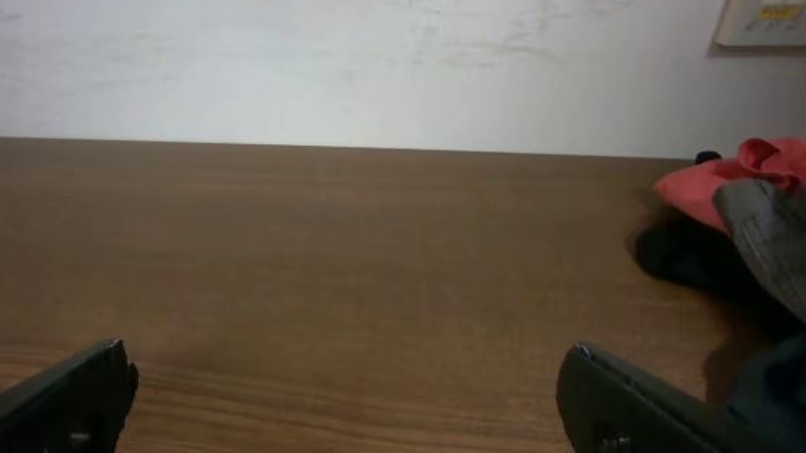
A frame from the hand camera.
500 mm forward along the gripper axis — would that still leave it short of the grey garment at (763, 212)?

no

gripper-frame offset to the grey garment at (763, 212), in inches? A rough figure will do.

12 in right, 3 in down, 10 in forward

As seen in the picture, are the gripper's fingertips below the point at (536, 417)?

no

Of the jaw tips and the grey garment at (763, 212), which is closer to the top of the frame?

the grey garment at (763, 212)

